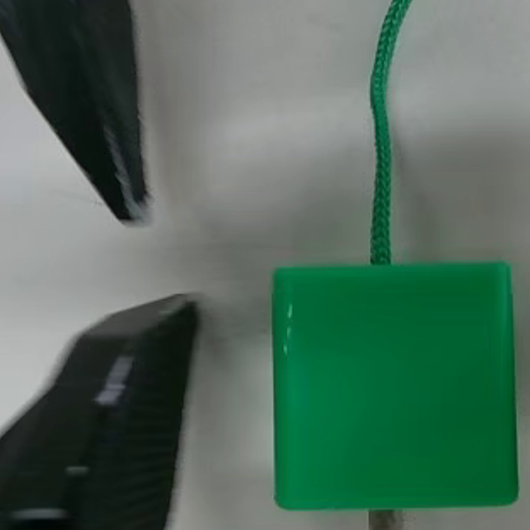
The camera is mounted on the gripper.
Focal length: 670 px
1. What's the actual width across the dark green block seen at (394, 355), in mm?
Roughly 31 mm
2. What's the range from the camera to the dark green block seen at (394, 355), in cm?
Roughly 8.6 cm
